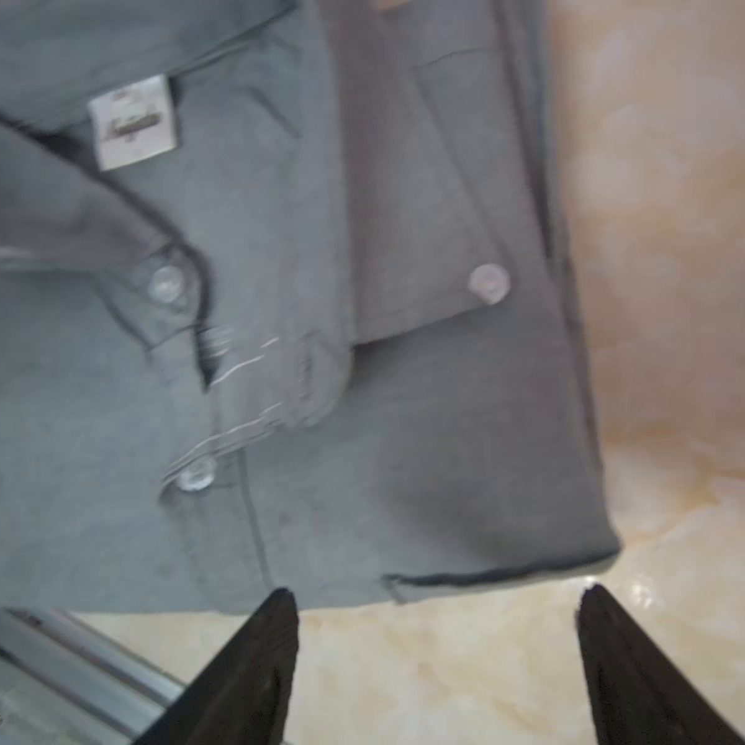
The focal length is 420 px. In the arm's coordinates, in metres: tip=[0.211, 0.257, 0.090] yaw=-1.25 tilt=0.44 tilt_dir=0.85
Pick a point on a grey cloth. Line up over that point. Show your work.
Grey cloth: at (369, 410)
Spot straight below the gripper: (456, 537)
Offset right in the picture ~ -0.028 m
Offset up in the picture ~ 0.036 m
Picture right, in the arm's axes = (cos(yaw), sin(yaw)) = (cos(-1.25), sin(-1.25)) = (0.315, -0.949)
Picture up, in the arm's axes = (-sin(yaw), cos(yaw)) = (0.949, 0.315)
Move = offset right * picture right + offset up * picture up = -0.028 * (0.315, -0.949) + 0.036 * (0.949, 0.315) = (0.025, 0.038) m
Goal = tip + move = (0.211, 0.257) + (0.025, 0.038) = (0.236, 0.295) m
Length of the move = sqrt(0.025**2 + 0.038**2) = 0.045 m
Lined up before moving (within 0.02 m)? 0.045 >= 0.02, so no
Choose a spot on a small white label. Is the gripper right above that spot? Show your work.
Small white label: at (129, 112)
Spot straight below the gripper: (456, 537)
Offset right in the picture ~ -0.115 m
Offset up in the picture ~ 0.131 m
Picture right, in the arm's axes = (cos(yaw), sin(yaw)) = (cos(-1.25), sin(-1.25)) = (0.315, -0.949)
Picture up, in the arm's axes = (-sin(yaw), cos(yaw)) = (0.949, 0.315)
Move = offset right * picture right + offset up * picture up = -0.115 * (0.315, -0.949) + 0.131 * (0.949, 0.315) = (0.088, 0.150) m
Goal = tip + move = (0.211, 0.257) + (0.088, 0.150) = (0.299, 0.407) m
Length of the move = sqrt(0.088**2 + 0.150**2) = 0.174 m
Lined up (within 0.02 m)? 0.174 >= 0.02, so no
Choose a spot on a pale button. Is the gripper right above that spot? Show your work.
Pale button: at (489, 283)
Spot straight below the gripper: (456, 537)
Offset right in the picture ~ 0.008 m
Offset up in the picture ~ 0.073 m
Picture right, in the arm's axes = (cos(yaw), sin(yaw)) = (cos(-1.25), sin(-1.25)) = (0.315, -0.949)
Picture up, in the arm's axes = (-sin(yaw), cos(yaw)) = (0.949, 0.315)
Move = offset right * picture right + offset up * picture up = 0.008 * (0.315, -0.949) + 0.073 * (0.949, 0.315) = (0.072, 0.015) m
Goal = tip + move = (0.211, 0.257) + (0.072, 0.015) = (0.283, 0.272) m
Length of the move = sqrt(0.072**2 + 0.015**2) = 0.074 m
Lined up (within 0.02 m)? 0.074 >= 0.02, so no
